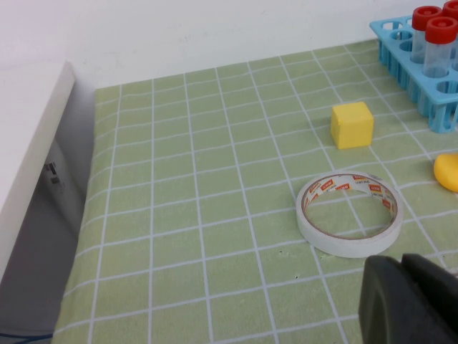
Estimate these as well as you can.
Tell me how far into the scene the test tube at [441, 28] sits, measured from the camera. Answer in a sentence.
From the viewpoint of this photo, the test tube at [441, 28] is 44.5 cm away.

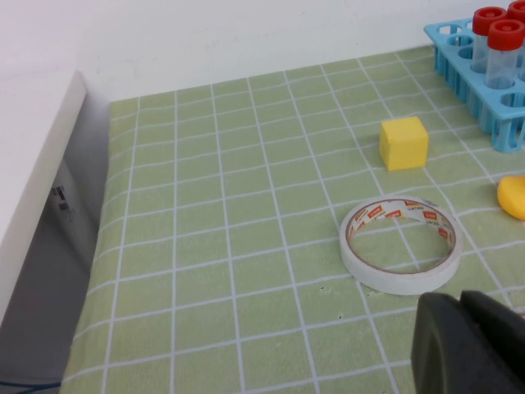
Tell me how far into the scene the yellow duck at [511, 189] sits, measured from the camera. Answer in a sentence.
From the viewpoint of this photo, the yellow duck at [511, 189] is 42.4 cm away.

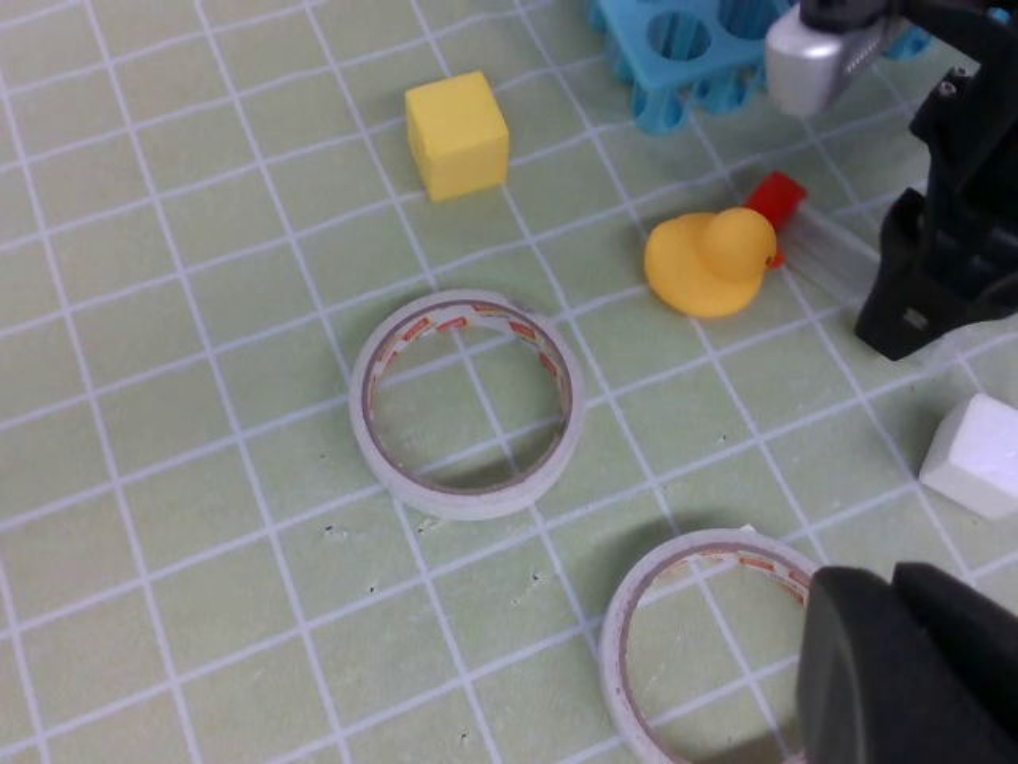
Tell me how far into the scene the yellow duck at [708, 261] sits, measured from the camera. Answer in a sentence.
From the viewpoint of this photo, the yellow duck at [708, 261] is 40.6 cm away.

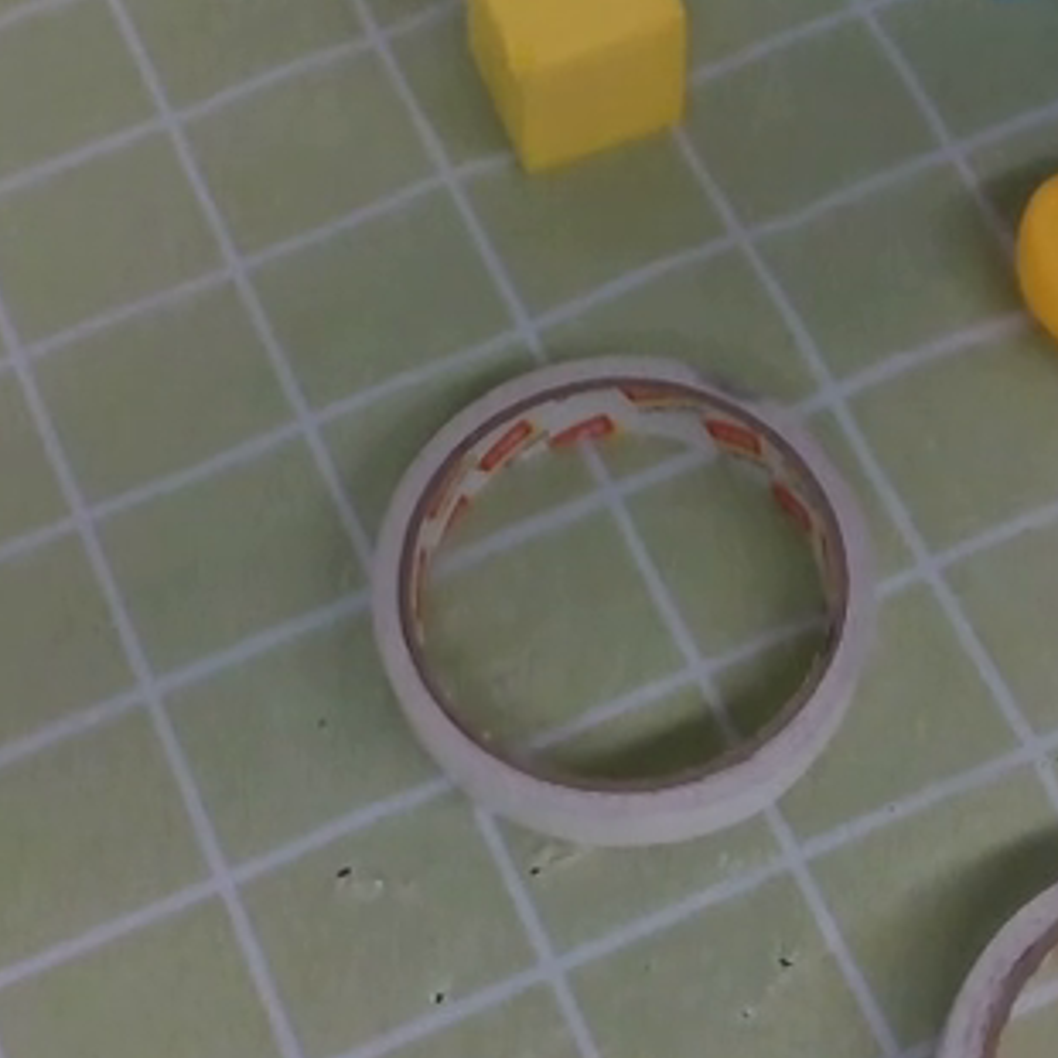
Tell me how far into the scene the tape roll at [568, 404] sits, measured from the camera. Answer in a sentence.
From the viewpoint of this photo, the tape roll at [568, 404] is 41.0 cm away.

